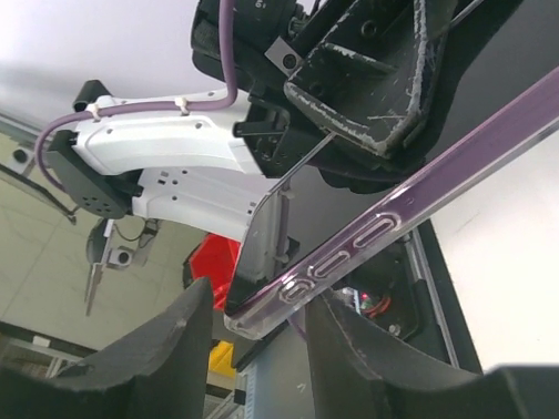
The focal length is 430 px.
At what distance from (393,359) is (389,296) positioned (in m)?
0.480

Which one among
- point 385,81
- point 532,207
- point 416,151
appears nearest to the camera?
point 416,151

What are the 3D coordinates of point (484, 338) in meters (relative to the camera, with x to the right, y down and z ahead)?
(0.189, 0.120, 0.399)

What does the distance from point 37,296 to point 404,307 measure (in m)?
2.571

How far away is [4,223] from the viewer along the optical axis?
2699mm

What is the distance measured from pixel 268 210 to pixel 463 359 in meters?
0.330

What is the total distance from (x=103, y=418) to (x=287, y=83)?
0.471ft

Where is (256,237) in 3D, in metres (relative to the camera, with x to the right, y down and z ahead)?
(-0.009, 0.011, 0.165)

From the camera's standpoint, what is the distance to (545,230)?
39.1 cm

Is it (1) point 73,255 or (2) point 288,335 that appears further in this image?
(1) point 73,255

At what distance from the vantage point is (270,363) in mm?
811

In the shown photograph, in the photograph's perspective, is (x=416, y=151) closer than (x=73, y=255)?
Yes

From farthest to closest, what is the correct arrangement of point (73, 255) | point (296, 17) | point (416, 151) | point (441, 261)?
point (73, 255) > point (441, 261) > point (296, 17) > point (416, 151)

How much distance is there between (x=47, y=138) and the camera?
40.2 cm

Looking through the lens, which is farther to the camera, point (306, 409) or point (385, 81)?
point (306, 409)

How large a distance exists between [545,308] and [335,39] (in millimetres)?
312

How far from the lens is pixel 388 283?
1.761 feet

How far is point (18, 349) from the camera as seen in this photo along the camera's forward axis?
2.276m

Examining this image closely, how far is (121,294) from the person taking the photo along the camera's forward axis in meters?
2.743

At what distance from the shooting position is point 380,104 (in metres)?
0.127

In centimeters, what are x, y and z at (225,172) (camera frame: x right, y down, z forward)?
(-6.2, -4.2, 49.5)

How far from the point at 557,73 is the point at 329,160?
0.085 m

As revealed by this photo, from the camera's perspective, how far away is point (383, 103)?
127mm
